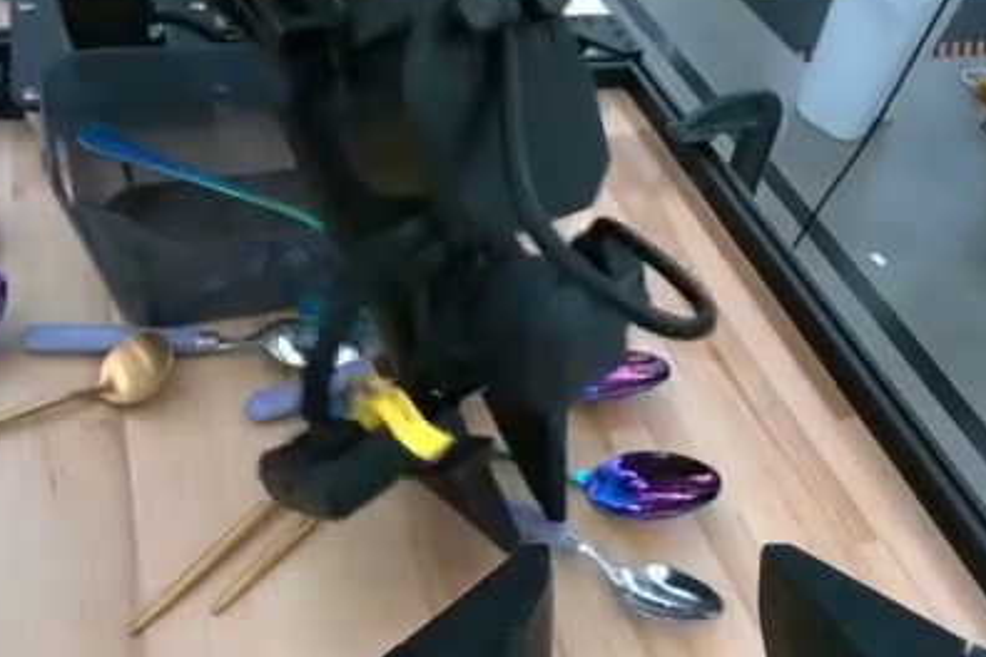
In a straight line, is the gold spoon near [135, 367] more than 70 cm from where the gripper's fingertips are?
no

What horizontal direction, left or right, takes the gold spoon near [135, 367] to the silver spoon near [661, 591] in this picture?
right

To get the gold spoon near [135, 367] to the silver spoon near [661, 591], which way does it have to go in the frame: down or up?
down

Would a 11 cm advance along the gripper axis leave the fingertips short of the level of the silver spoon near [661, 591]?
yes

